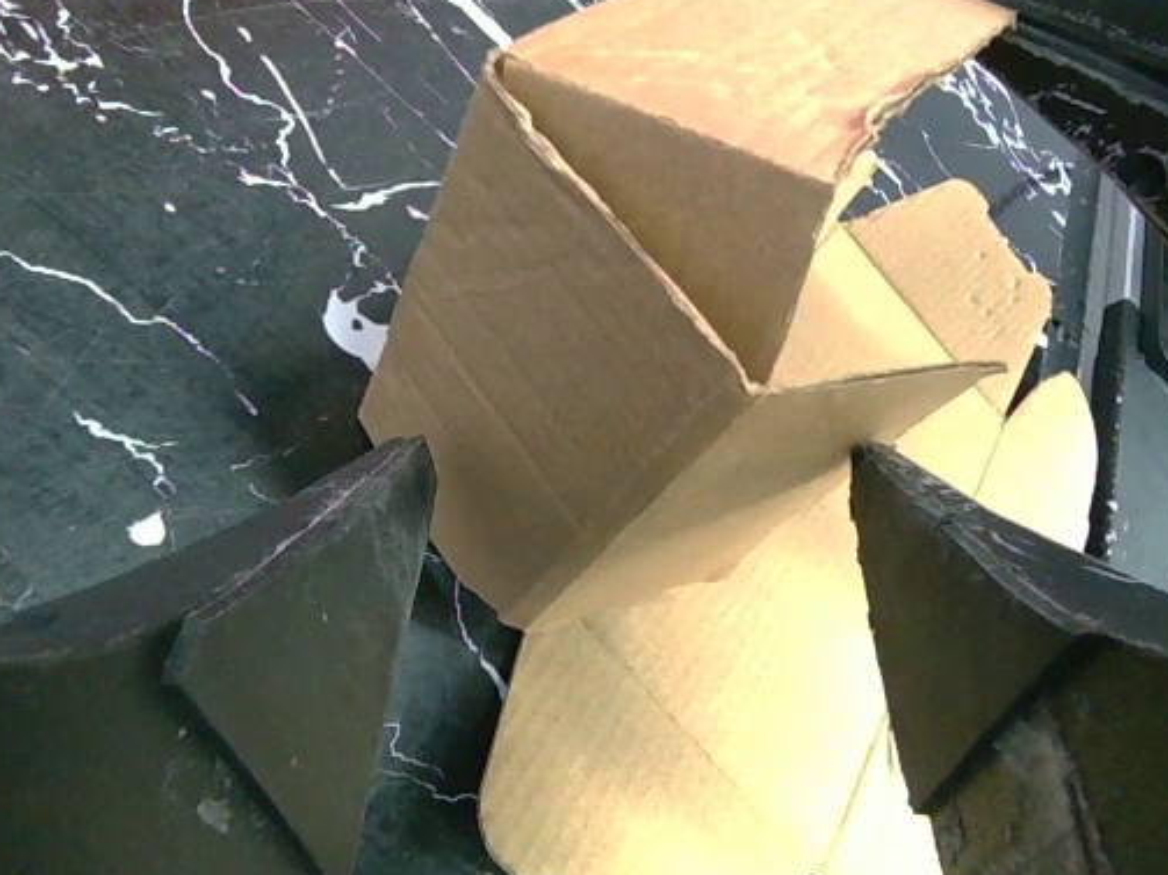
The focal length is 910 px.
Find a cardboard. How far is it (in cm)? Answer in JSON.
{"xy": [635, 386], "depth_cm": 11.3}
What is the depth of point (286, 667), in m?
0.093
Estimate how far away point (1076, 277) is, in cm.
41.2
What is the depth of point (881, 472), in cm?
13.2
